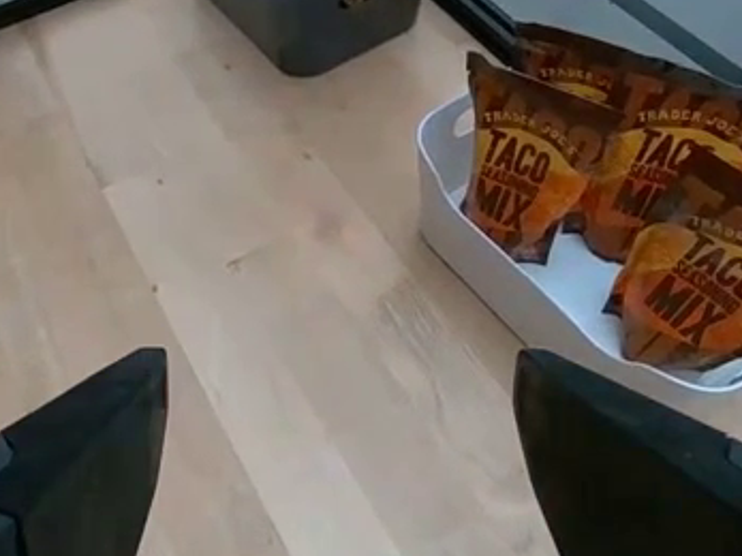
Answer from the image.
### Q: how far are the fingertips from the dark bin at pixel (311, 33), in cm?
The separation between the fingertips and the dark bin measures 40.7 cm.

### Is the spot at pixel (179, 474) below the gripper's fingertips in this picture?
Yes.

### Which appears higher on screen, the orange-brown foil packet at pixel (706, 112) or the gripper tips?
The orange-brown foil packet at pixel (706, 112) is higher in the photo.

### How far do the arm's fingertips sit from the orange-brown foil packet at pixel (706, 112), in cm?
From the fingertips, the distance to the orange-brown foil packet at pixel (706, 112) comes to 29.8 cm.

